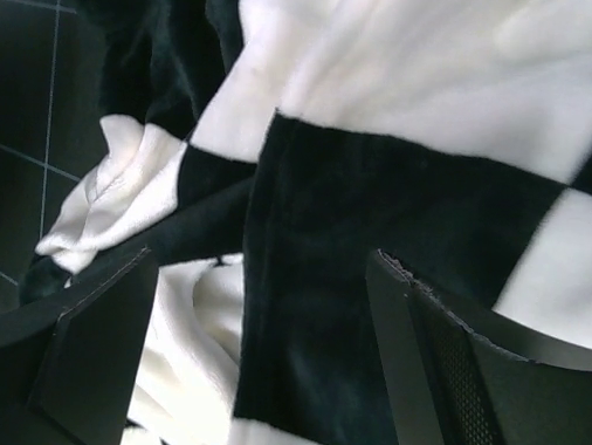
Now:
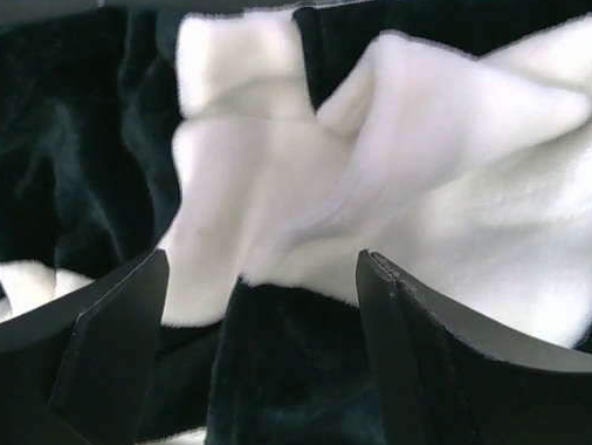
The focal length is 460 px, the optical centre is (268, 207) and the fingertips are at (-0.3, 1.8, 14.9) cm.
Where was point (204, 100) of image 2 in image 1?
out of view
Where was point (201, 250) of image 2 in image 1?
[254, 88]
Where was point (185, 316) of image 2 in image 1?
[236, 151]
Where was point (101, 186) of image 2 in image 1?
[184, 49]
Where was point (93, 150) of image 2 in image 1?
[180, 16]
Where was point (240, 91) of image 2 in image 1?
out of view
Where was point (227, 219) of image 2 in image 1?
[279, 63]
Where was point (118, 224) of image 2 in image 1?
[196, 86]
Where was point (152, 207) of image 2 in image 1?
[223, 66]
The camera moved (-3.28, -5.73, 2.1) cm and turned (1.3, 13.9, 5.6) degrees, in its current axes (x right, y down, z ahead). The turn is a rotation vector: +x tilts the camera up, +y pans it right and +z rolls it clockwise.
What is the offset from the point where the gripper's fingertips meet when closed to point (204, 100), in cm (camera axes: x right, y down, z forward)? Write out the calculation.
Match in image 1: out of view, so can't triangulate
Estimated depth ~ 17.2 cm
Right of the camera = (x - centre x) * depth / focal length = (204 - 268) * 17.2 / 460 = -2.4 cm
Down from the camera = (y - centre y) * depth / focal length = (100 - 207) * 17.2 / 460 = -4.0 cm
From the fingertips = (right, down, depth) - fingertips = (-2.4, -4.0, 17.2) - (-0.3, 1.8, 14.9) = (-2.1, -5.8, 2.3) cm
Between the fingers? no
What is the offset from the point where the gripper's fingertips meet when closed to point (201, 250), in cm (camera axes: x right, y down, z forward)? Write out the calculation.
Match in image 1: (254, 88)
Lens distortion: small
With the camera's turn undone = (254, 88) rotated by (-1.3, -13.9, -5.6) degrees = (128, 102)
Shift in y = 102 - 250 = -148 px
Pixels from centre = 102 - 207 = -105 px
Depth = (focal length * move down - pixels from centre * move ahead) / shift = (460 * (-5.73) - (-105) * 2.1) / (-148) = (-2635.8 - (-220.5)) / (-148) = -2415.3 / (-148) = 16.3 cm
Right of the camera = (x - centre x) * depth / focal length = (201 - 268) * 16.3 / 460 = -2.4 cm
Down from the camera = (y - centre y) * depth / focal length = (250 - 207) * 16.3 / 460 = 1.5 cm
From the fingertips = (right, down, depth) - fingertips = (-2.4, 1.5, 16.3) - (-0.3, 1.8, 14.9) = (-2.1, -0.3, 1.4) cm
Between the fingers? maybe
